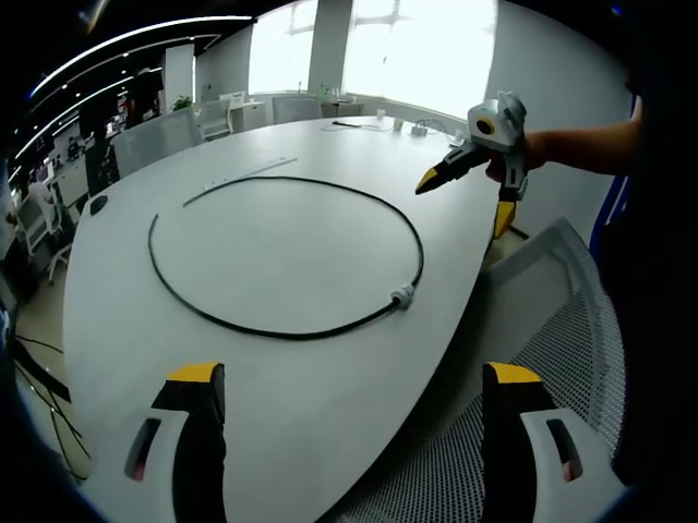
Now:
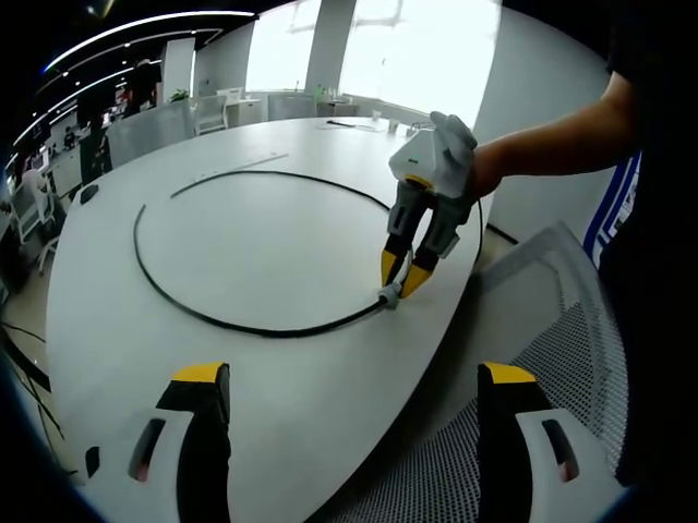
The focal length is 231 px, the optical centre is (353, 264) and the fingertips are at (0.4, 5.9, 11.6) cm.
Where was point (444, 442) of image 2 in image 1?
[450, 441]
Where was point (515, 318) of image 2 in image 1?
[523, 315]
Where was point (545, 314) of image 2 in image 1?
[550, 311]
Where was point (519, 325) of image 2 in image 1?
[527, 321]
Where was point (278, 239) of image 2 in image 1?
[291, 244]
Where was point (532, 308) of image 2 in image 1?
[540, 305]
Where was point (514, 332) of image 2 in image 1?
[521, 329]
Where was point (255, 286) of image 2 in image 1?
[271, 291]
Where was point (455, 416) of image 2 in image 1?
[459, 415]
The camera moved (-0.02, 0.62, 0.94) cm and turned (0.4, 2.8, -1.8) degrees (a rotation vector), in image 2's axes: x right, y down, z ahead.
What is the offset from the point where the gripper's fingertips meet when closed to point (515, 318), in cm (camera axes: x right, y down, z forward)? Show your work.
Match in image 1: (523, 315)
Lens distortion: too large to triangulate
Depth ≈ 23.5 cm
Right of the camera ≈ 20.6 cm
Down from the camera ≈ 6.9 cm
Offset = (right, down, depth) - fingertips = (20.6, 6.9, 23.5) - (0.4, 5.9, 11.6) = (20.2, 1.0, 11.9) cm
Between the fingers? no
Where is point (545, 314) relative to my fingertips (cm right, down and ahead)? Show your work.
Match in image 1: (550, 311)
Lens distortion: too large to triangulate
Depth ≈ 19.3 cm
Right of the camera ≈ 22.2 cm
Down from the camera ≈ 5.8 cm
Offset = (right, down, depth) - fingertips = (22.2, 5.8, 19.3) - (0.4, 5.9, 11.6) = (21.8, -0.1, 7.7) cm
Between the fingers? no
